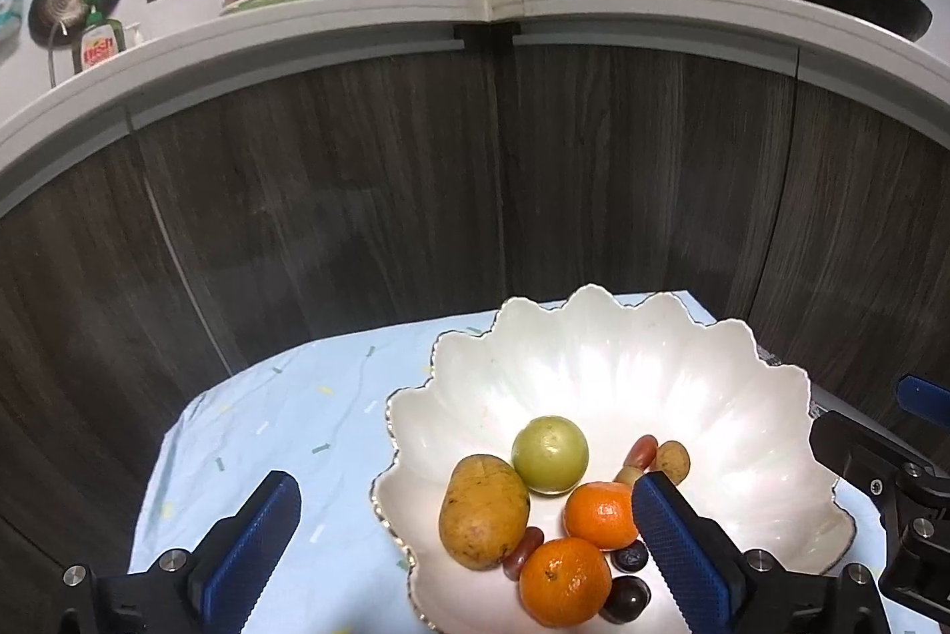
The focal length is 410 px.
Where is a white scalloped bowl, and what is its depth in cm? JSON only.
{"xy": [628, 372], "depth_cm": 29.9}
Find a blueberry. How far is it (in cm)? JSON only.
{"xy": [628, 598], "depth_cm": 16.8}
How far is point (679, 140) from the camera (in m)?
0.339
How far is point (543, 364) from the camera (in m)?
0.302
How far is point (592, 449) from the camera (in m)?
0.269
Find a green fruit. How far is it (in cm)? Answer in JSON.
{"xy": [550, 451], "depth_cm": 22.5}
